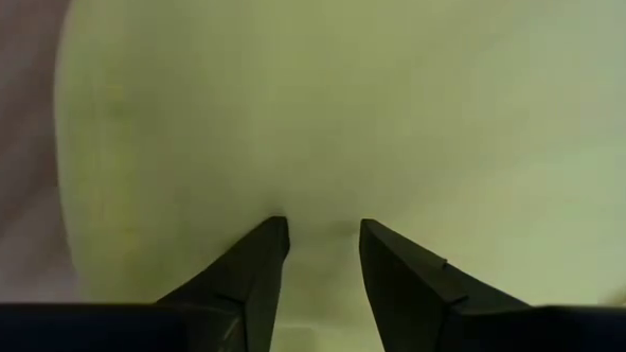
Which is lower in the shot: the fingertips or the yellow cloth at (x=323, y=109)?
the fingertips
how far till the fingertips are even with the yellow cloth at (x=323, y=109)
8 mm
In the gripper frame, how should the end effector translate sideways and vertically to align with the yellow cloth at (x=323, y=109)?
left: 1 mm; up: 39 mm
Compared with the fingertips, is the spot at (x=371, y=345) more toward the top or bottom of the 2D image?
bottom
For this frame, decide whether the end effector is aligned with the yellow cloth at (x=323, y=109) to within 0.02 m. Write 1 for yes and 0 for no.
0
